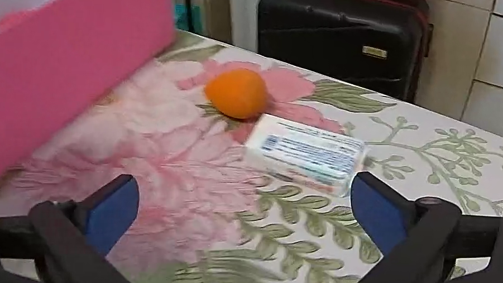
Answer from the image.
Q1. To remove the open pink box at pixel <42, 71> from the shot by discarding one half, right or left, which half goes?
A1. left

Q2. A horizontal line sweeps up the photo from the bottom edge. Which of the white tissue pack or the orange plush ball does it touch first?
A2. the white tissue pack

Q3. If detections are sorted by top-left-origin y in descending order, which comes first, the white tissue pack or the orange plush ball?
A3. the white tissue pack

